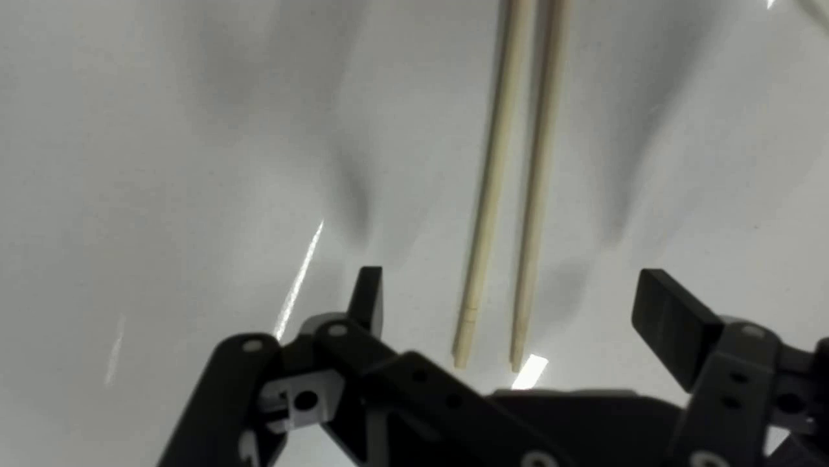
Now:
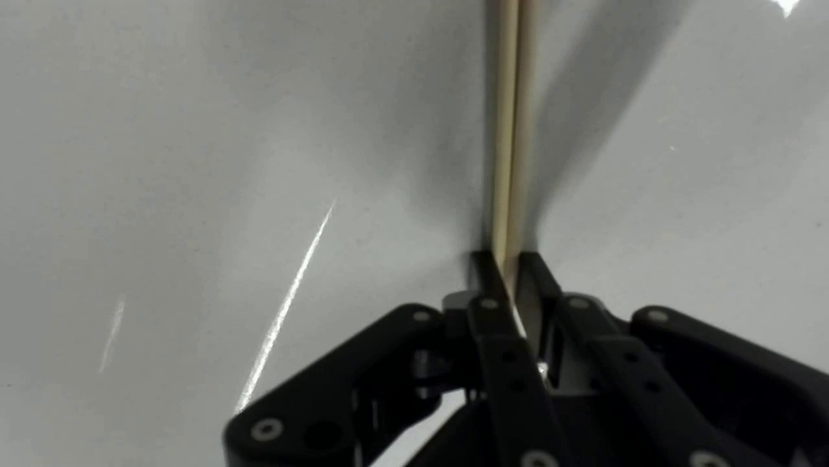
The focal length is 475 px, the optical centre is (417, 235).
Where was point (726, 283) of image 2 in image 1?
hidden
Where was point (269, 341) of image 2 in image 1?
hidden
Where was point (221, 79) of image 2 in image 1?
[165, 115]
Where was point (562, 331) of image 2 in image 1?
on the gripper
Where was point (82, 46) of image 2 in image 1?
[29, 91]
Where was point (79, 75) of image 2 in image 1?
[28, 118]
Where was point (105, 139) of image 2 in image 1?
[59, 177]
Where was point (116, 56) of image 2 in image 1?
[62, 98]
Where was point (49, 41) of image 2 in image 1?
out of view
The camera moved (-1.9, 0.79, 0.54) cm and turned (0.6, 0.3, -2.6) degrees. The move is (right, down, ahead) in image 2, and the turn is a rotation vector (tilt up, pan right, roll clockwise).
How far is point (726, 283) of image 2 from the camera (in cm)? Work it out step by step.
In image 1: hidden, so can't triangulate
Estimated depth ≈ 17.4 cm
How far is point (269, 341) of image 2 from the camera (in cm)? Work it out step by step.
In image 1: hidden, so can't triangulate
Estimated depth ≈ 18.3 cm
